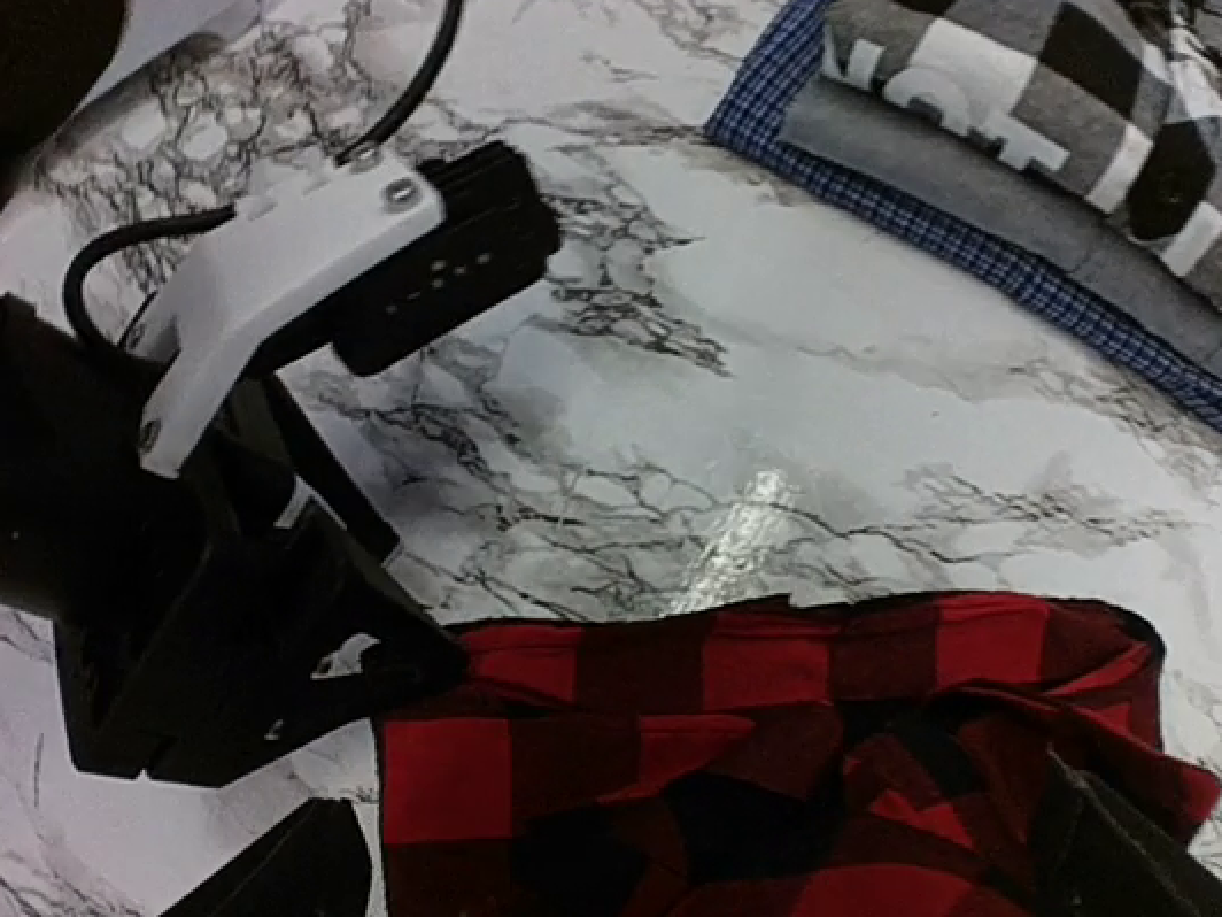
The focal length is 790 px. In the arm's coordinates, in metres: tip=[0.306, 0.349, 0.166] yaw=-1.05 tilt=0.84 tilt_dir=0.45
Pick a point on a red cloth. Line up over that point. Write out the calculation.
Red cloth: pixel (759, 803)
Going straight down, the gripper lands at: (649, 801)
Error right in the image ≈ 0.029 m
Error up in the image ≈ 0.000 m
Image right, in the arm's axes = (cos(yaw), sin(yaw)) = (cos(-1.05), sin(-1.05)) = (0.498, -0.867)
Image up, in the arm's axes = (-sin(yaw), cos(yaw)) = (0.867, 0.498)
Move = error right × image right + error up × image up = 0.029 × (0.498, -0.867) + 0.000 × (0.867, 0.498) = (0.014, -0.025) m
Target = tip + move = (0.306, 0.349) + (0.014, -0.025) = (0.320, 0.324) m
Distance to move = √(0.014² + (-0.025)²) = 0.029 m
Already lined up (within 0.02 m)? 0.029 ≥ 0.02, so no
